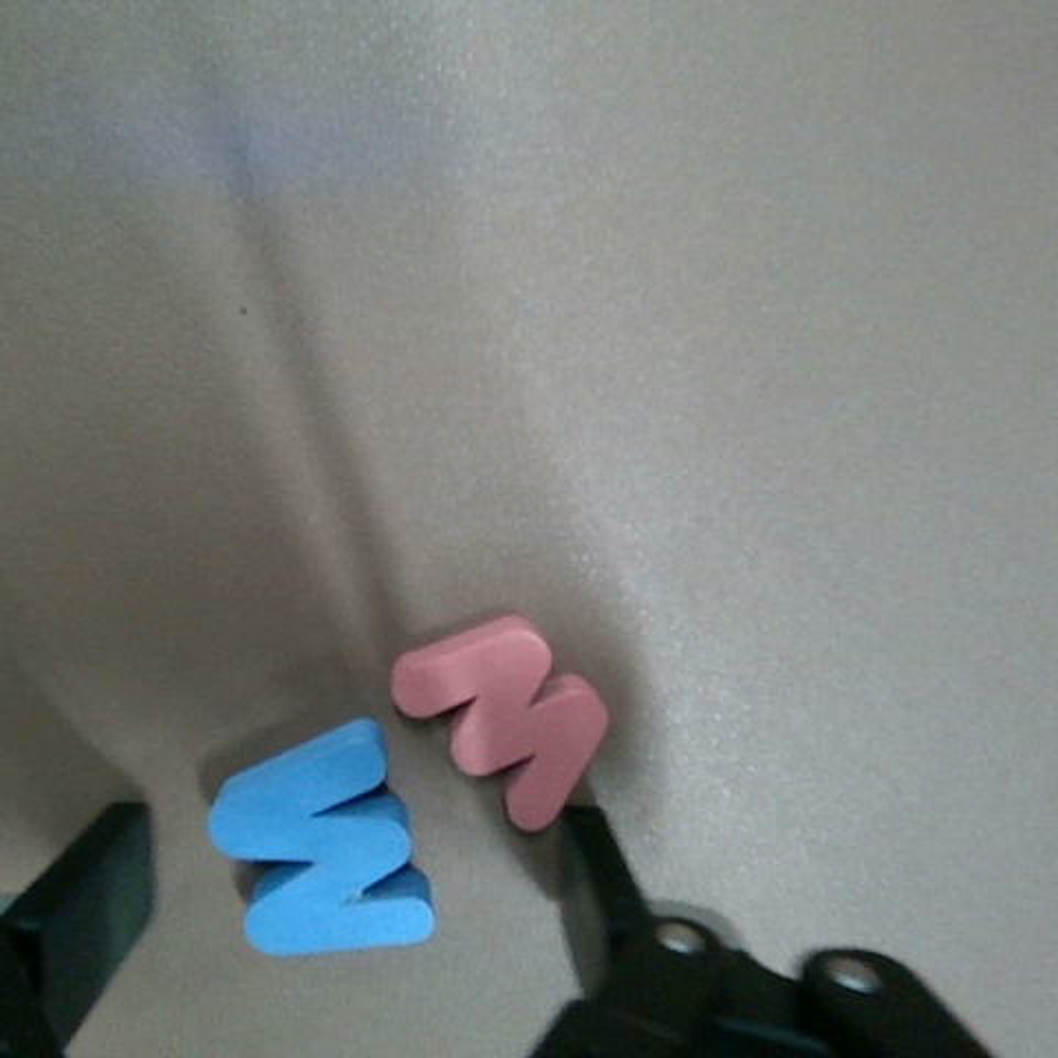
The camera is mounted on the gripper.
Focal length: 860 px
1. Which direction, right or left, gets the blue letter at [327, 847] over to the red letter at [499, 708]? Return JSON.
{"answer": "right"}
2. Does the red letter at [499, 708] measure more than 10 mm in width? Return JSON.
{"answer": true}
